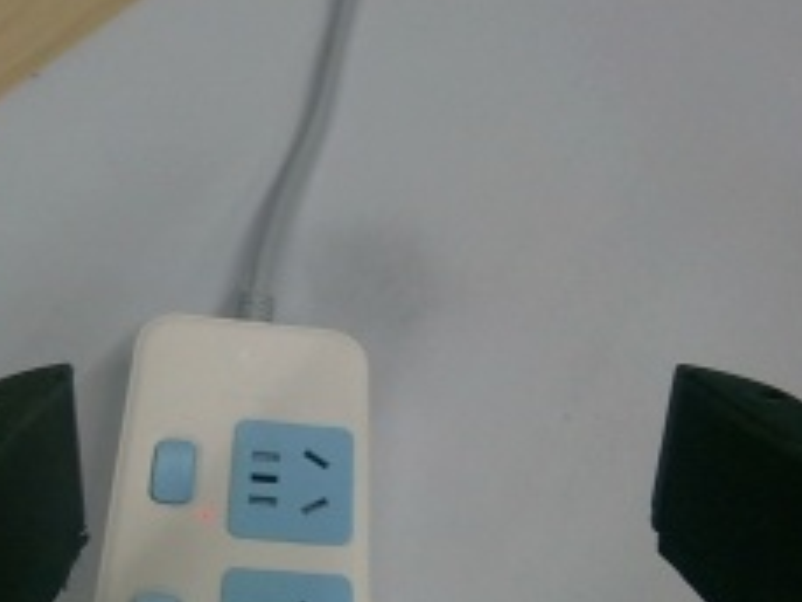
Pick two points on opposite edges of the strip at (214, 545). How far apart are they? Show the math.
Physical size ≈ 6.9 cm
Edges: (106, 545), (369, 545)
Size in the image = 369 - 106 = 263 px
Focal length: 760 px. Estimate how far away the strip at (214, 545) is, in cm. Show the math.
Depth = focal length · physical size / size in the image = 760 · 6.9 / 263 = 19.9 cm
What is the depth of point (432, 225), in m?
0.299
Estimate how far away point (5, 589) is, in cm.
7.9
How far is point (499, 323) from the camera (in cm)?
28.3
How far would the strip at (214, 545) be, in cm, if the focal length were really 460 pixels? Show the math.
Depth = focal length · physical size / size in the image = 460 · 6.9 / 263 = 12.1 cm
